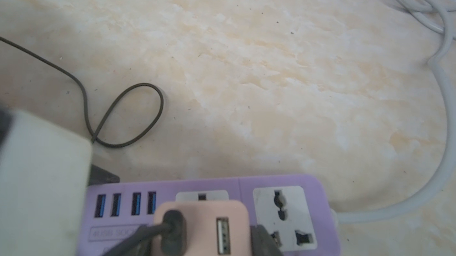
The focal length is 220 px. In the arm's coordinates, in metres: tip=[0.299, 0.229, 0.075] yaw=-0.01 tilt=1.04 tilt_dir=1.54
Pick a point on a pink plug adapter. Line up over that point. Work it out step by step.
Pink plug adapter: pixel (217, 254)
Spot straight below the gripper: (202, 224)
Gap right in the image ≈ 0.005 m
Gap up in the image ≈ -0.010 m
Image right, in the arm's axes = (cos(yaw), sin(yaw)) = (cos(-0.01), sin(-0.01)) = (1.000, -0.010)
Image up, in the arm's axes = (-sin(yaw), cos(yaw)) = (0.010, 1.000)
Move = gap right × image right + gap up × image up = 0.005 × (1.000, -0.010) + (-0.010) × (0.010, 1.000) = (0.005, -0.010) m
Target = tip + move = (0.299, 0.229) + (0.005, -0.010) = (0.304, 0.219) m
Distance to move = √(0.005² + (-0.010)²) = 0.011 m
Lined up before the move (within 0.02 m)? 0.011 < 0.02, so yes
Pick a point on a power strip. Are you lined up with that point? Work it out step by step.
Power strip: pixel (286, 204)
Spot straight below the gripper: (202, 224)
Gap right in the image ≈ 0.051 m
Gap up in the image ≈ 0.014 m
Image right, in the arm's axes = (cos(yaw), sin(yaw)) = (cos(-0.01), sin(-0.01)) = (1.000, -0.010)
Image up, in the arm's axes = (-sin(yaw), cos(yaw)) = (0.010, 1.000)
Move = gap right × image right + gap up × image up = 0.051 × (1.000, -0.010) + 0.014 × (0.010, 1.000) = (0.051, 0.013) m
Target = tip + move = (0.299, 0.229) + (0.051, 0.013) = (0.350, 0.242) m
Distance to move = √(0.051² + 0.013²) = 0.053 m
Lined up (within 0.02 m)? 0.053 ≥ 0.02, so no
